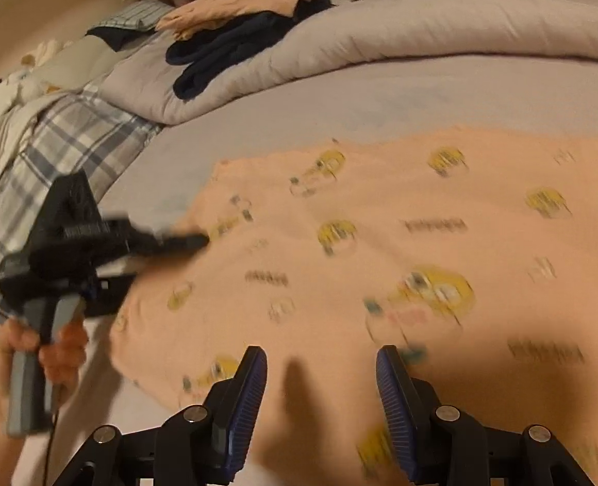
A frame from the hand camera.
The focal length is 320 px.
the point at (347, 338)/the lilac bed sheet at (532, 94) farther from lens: lilac bed sheet at (532, 94)
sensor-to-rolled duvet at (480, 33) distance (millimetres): 262
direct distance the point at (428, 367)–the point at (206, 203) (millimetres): 242
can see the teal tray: no
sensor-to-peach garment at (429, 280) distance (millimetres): 140
